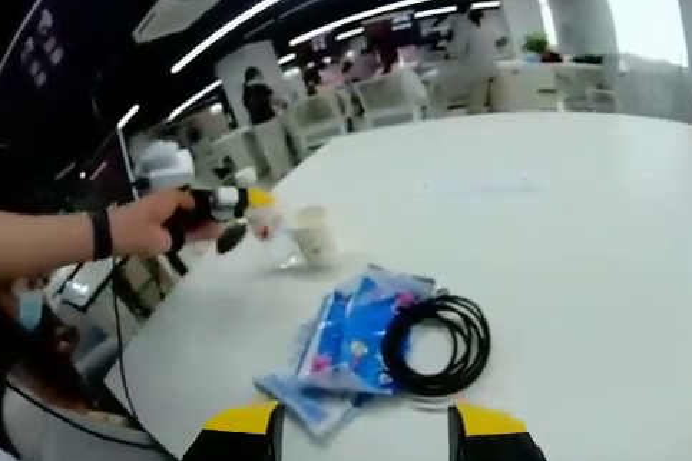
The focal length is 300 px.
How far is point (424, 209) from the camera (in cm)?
52.1
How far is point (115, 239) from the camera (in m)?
0.25
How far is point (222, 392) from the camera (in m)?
0.33
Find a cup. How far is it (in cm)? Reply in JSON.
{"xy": [310, 231], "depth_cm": 42.7}
